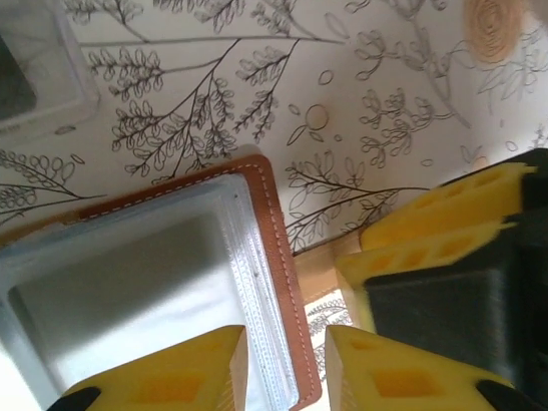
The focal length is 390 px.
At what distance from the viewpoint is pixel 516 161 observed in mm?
125

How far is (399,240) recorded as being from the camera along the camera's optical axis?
14.4 centimetres

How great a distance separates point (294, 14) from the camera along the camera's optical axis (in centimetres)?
12.3

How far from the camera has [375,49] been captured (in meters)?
0.139

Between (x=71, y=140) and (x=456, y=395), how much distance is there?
10.4 cm

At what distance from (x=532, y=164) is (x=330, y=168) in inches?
2.52

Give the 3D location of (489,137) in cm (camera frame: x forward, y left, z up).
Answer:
(17.9, -10.1, 3.2)

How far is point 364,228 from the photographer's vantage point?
0.513ft

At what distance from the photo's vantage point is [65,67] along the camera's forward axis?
99mm

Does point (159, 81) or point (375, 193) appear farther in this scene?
point (375, 193)

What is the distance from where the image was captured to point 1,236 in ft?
0.332

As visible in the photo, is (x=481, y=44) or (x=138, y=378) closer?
(x=138, y=378)

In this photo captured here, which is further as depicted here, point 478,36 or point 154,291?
point 478,36

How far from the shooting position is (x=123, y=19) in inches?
4.03

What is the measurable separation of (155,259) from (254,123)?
0.052 meters

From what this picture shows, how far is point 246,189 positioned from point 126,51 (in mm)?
51

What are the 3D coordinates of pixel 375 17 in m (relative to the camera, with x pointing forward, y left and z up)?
(0.137, -0.036, 0.067)

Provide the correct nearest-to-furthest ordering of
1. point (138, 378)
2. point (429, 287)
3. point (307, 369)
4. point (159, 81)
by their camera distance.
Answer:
point (138, 378)
point (429, 287)
point (159, 81)
point (307, 369)

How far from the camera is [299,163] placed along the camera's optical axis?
0.136 meters

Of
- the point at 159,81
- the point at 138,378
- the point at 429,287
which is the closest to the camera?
the point at 138,378

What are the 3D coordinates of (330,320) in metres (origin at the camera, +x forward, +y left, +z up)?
(0.159, -0.023, -0.047)

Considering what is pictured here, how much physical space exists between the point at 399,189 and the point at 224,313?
8.7cm

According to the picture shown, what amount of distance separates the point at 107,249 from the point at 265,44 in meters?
0.076
